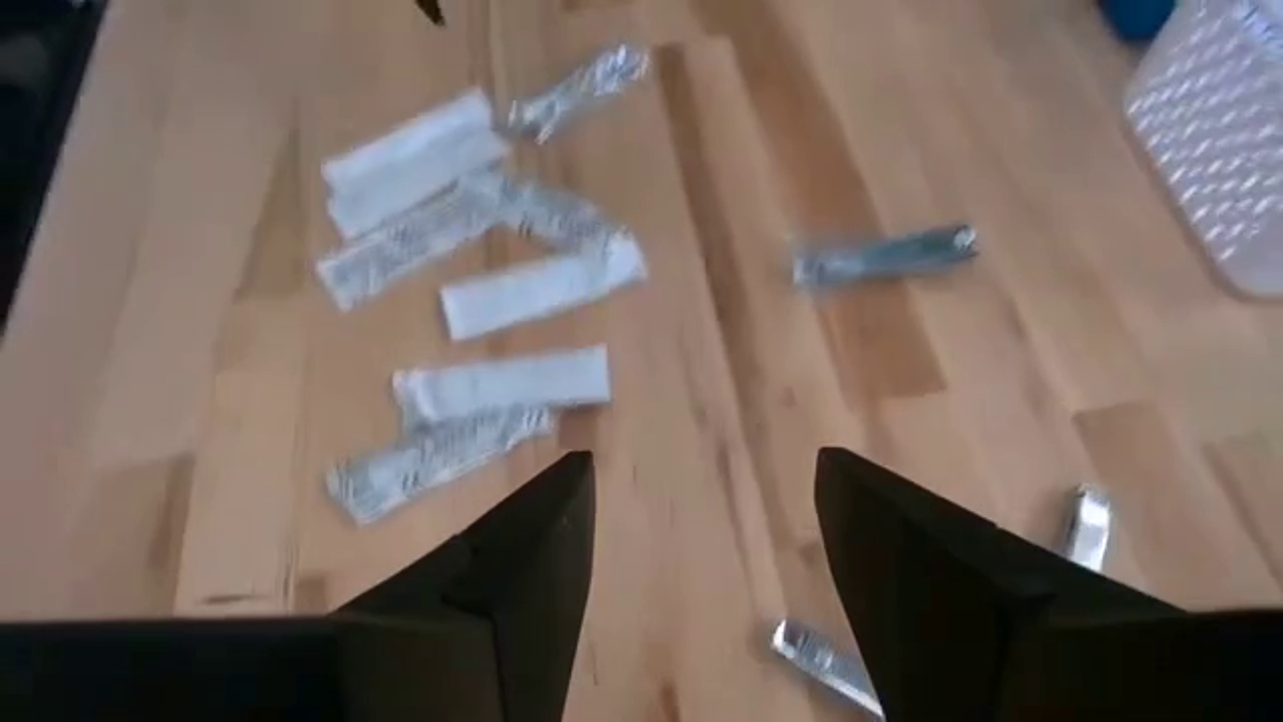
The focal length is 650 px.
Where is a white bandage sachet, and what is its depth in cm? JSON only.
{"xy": [558, 380], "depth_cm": 27.2}
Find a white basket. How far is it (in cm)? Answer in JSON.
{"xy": [1205, 97], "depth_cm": 27.6}
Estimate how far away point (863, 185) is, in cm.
31.6
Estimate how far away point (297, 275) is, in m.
0.299
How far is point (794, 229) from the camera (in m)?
0.305
